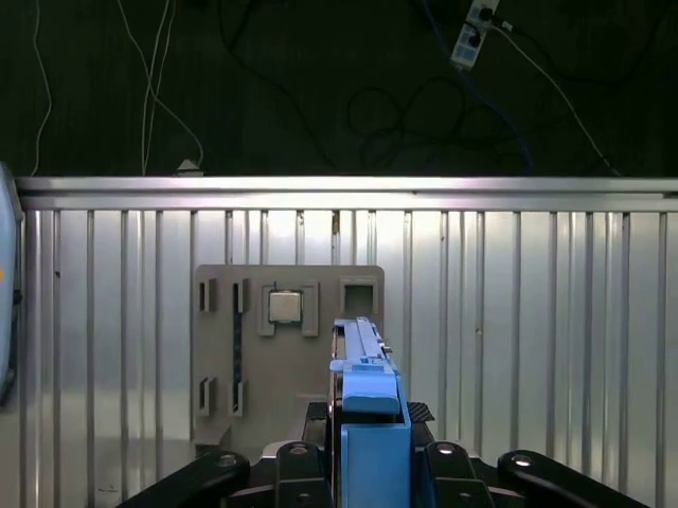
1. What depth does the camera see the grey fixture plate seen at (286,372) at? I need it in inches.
Around 18.1 inches.
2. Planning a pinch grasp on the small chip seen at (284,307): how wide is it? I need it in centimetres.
3.5 centimetres or so.
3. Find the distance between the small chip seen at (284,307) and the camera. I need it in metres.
I'd say 0.447 metres.
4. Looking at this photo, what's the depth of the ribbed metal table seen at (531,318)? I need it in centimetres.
46.0 centimetres or so.
